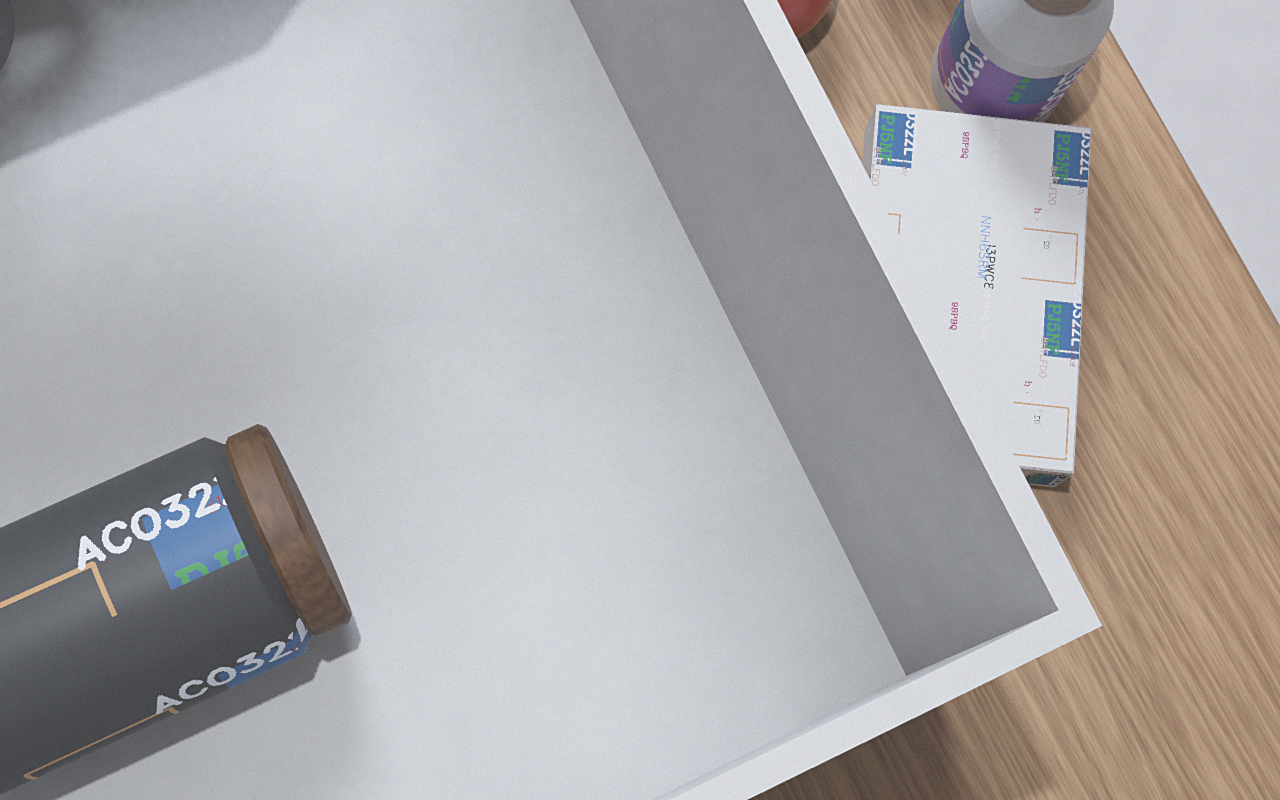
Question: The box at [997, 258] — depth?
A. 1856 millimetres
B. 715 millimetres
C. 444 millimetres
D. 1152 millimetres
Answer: B.

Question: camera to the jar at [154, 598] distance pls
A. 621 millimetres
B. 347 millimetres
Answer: A.

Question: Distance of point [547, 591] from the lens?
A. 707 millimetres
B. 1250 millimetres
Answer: A.

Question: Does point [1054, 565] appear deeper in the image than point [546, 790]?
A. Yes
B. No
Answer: B.

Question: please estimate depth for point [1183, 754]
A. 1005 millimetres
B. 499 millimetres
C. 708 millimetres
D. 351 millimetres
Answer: C.

